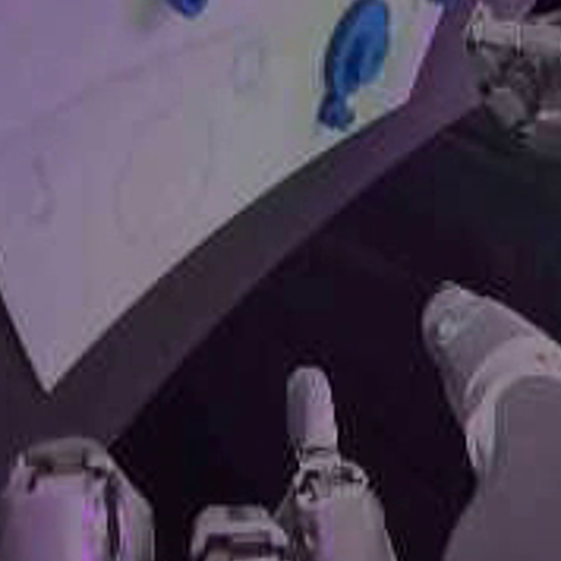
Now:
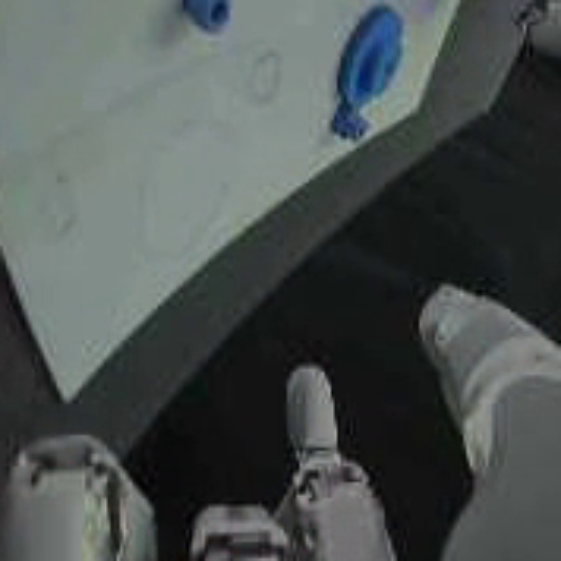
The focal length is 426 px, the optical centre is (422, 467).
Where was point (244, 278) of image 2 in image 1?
[229, 270]
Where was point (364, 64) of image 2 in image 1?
[351, 53]
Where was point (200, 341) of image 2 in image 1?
[184, 334]
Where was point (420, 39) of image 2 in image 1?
[409, 28]
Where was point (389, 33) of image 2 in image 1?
[376, 22]
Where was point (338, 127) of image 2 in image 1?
[325, 117]
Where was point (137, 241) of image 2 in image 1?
[116, 230]
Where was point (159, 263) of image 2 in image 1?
[140, 253]
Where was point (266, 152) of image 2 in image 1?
[250, 142]
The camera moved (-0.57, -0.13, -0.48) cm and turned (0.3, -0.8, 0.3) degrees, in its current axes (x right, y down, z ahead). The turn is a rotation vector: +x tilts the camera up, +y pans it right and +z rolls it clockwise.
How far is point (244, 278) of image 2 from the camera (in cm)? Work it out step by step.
In image 1: (229, 270)
Lens distortion: too large to triangulate
Depth ≈ 30.4 cm
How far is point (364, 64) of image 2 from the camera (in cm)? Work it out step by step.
In image 1: (351, 53)
Lens distortion: too large to triangulate
Depth ≈ 23.2 cm
